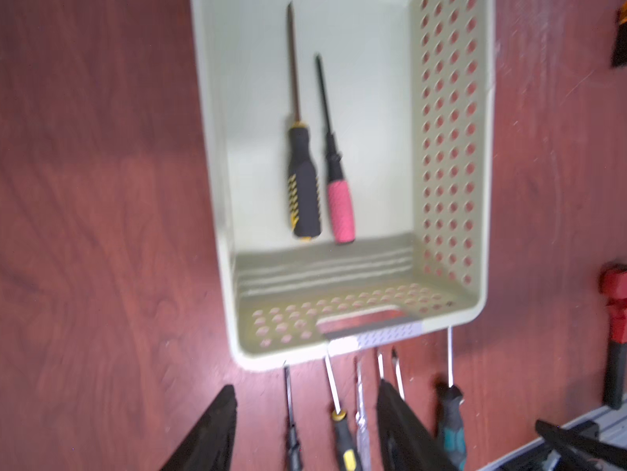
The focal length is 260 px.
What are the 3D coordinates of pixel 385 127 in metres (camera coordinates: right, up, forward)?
(0.074, 0.104, 0.278)

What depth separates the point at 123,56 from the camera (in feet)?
0.685

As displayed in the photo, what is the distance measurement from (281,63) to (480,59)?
0.165m

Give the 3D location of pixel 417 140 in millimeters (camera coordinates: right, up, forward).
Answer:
(109, 93, 282)

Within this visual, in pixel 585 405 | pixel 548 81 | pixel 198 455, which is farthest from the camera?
pixel 585 405

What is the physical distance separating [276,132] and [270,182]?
1.68 inches

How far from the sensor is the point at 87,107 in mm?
204

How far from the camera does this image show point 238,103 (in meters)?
0.234

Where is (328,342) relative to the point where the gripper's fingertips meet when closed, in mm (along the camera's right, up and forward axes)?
(13, -18, 93)

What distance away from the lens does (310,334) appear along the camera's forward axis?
0.639ft

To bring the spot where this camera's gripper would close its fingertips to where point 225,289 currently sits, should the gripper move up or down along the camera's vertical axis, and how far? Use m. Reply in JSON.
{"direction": "up", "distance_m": 0.021}

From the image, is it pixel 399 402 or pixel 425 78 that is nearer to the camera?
pixel 399 402

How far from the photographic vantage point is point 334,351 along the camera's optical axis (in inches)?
7.38

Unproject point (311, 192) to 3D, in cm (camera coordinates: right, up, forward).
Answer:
(-0.2, 3.4, 23.2)

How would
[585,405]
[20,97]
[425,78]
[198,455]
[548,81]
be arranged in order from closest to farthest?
[198,455] → [20,97] → [425,78] → [548,81] → [585,405]

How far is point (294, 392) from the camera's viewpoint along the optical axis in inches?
10.70

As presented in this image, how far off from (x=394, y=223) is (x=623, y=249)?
0.423 metres

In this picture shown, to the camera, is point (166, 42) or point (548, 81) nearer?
point (166, 42)

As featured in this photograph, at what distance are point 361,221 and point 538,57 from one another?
1.021 ft

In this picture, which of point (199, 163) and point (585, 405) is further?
point (585, 405)

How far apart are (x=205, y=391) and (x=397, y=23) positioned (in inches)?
15.24

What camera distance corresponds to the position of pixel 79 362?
8.33 inches

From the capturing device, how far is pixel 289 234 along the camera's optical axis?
0.838 feet

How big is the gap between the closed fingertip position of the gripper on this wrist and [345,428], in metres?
0.232

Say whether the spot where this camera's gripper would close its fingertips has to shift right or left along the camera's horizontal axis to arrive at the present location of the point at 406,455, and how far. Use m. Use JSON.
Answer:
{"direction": "right", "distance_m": 0.026}

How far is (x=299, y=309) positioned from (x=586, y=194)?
44.7cm

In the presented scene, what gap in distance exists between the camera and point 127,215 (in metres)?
0.216
